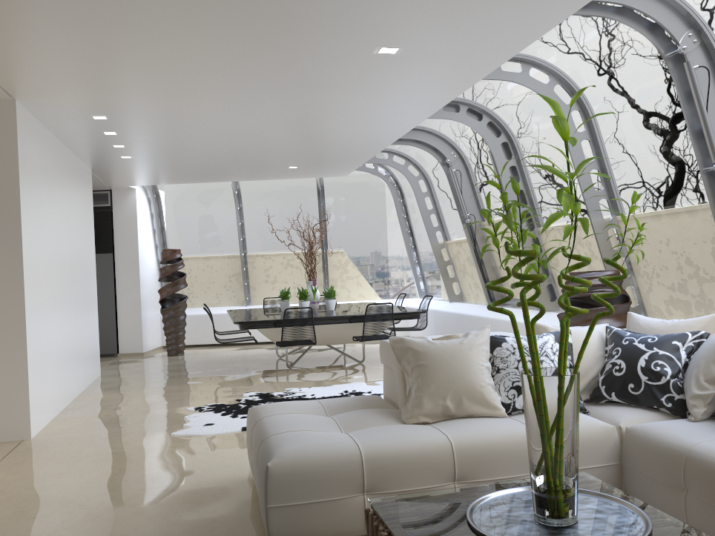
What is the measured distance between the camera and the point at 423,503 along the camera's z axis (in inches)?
98.5

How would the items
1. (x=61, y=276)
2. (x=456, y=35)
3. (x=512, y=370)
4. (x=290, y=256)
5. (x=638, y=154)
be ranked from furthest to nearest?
(x=290, y=256) > (x=61, y=276) > (x=638, y=154) > (x=456, y=35) > (x=512, y=370)

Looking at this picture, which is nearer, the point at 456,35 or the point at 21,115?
the point at 456,35

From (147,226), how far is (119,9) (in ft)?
27.9

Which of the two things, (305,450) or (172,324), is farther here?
(172,324)

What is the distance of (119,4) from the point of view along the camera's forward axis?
378 cm

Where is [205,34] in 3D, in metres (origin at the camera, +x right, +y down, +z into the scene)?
(-0.99, -1.52, 4.30)

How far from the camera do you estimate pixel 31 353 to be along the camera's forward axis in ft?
18.9

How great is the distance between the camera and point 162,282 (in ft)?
37.4

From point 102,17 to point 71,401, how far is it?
479 centimetres

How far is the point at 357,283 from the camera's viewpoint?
501 inches

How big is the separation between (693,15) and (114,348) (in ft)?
32.7

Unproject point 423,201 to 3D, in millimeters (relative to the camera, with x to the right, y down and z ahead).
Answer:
(1074, -1091, 10759)

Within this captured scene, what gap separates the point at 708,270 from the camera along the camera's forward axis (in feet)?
17.6

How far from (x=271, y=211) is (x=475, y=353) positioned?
9120 mm

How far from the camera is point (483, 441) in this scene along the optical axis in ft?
10.7

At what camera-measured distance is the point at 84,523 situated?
360cm

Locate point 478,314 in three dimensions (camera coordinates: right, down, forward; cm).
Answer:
(168, 65, 913)

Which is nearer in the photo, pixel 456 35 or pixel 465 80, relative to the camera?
pixel 456 35

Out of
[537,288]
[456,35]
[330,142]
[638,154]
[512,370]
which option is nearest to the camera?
[537,288]

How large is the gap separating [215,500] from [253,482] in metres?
0.34

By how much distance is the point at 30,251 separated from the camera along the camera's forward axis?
590 centimetres

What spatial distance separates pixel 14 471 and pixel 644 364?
4.26m
